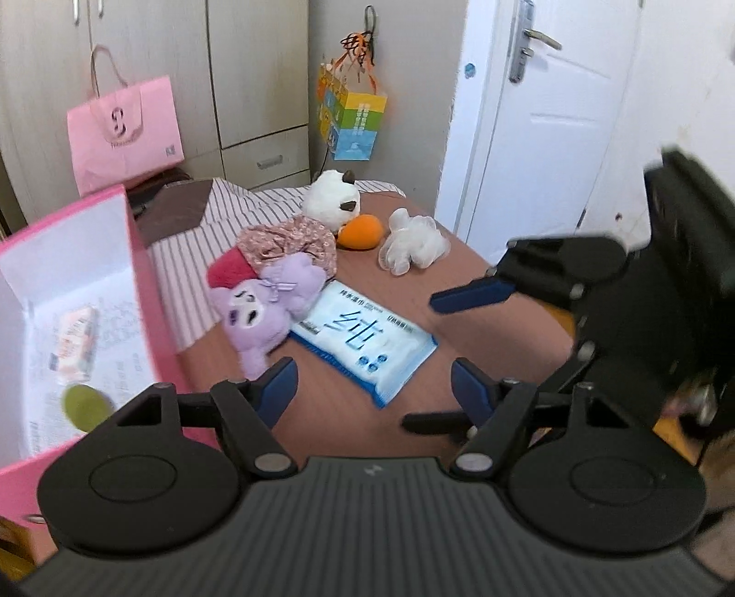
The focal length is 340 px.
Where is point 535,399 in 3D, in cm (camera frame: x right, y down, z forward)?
(5.0, 3.5, 9.1)

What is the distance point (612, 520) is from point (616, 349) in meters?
0.11

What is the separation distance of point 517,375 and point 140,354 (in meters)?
0.36

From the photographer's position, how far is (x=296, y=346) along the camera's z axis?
0.30 m

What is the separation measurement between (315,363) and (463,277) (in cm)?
19.8

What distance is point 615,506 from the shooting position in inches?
1.53

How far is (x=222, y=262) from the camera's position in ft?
1.05

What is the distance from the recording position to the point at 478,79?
62.2cm

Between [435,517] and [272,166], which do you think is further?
[272,166]

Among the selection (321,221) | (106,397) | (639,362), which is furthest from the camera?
(321,221)

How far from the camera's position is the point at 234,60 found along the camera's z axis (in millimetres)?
830

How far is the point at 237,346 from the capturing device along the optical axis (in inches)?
10.72

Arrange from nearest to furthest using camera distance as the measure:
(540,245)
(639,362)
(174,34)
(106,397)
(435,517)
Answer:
(435,517)
(639,362)
(540,245)
(106,397)
(174,34)

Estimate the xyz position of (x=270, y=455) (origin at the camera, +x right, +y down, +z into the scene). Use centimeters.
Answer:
(-2.0, 3.5, 6.1)

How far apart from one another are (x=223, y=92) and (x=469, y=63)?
0.74 metres

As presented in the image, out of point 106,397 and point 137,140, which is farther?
point 137,140

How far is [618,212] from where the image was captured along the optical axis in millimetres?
1212

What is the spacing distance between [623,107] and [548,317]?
1284mm

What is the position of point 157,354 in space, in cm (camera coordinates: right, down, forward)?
(-13.1, 4.4, 17.8)

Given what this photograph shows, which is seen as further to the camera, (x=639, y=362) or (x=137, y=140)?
(x=137, y=140)

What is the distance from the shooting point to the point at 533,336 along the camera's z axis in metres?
0.33

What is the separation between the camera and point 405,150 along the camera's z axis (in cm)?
82.2

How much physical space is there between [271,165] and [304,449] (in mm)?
1144
